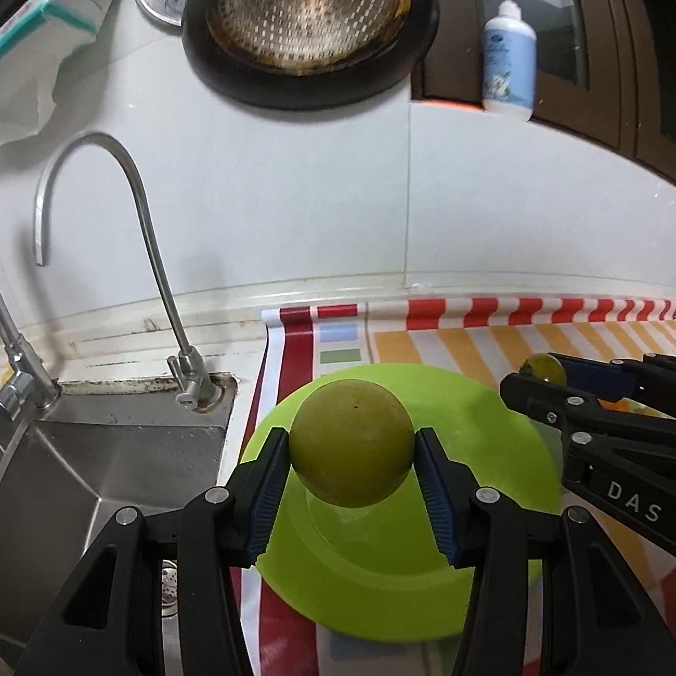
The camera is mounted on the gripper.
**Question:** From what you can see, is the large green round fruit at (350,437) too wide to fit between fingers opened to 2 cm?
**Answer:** Yep.

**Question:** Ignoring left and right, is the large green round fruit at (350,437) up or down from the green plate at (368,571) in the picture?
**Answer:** up

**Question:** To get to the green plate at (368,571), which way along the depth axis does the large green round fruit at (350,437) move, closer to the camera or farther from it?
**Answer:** farther

